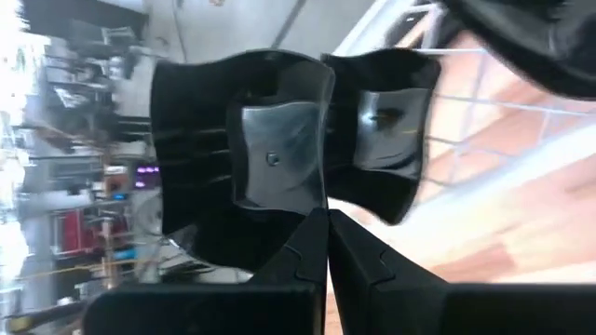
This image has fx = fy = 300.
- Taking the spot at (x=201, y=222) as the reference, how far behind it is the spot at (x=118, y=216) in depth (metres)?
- about 3.653 m
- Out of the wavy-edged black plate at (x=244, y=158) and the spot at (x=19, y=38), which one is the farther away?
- the spot at (x=19, y=38)
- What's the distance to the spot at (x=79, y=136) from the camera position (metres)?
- about 3.641 m
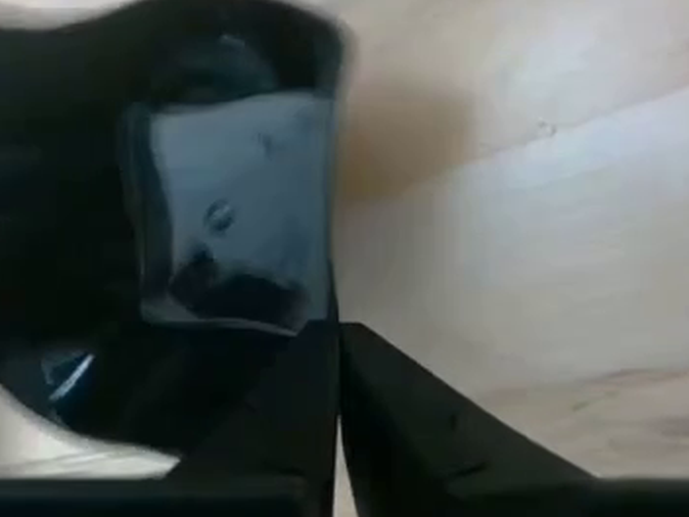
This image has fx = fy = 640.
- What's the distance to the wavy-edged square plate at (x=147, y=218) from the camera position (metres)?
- about 0.122 m
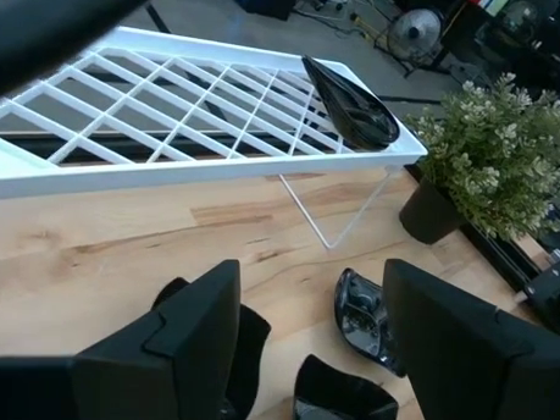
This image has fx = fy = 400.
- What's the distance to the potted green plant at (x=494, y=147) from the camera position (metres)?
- about 0.433 m
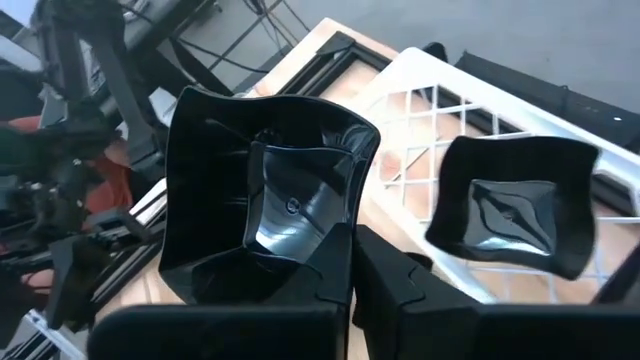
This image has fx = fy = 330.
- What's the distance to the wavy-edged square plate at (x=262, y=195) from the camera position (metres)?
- about 0.147 m
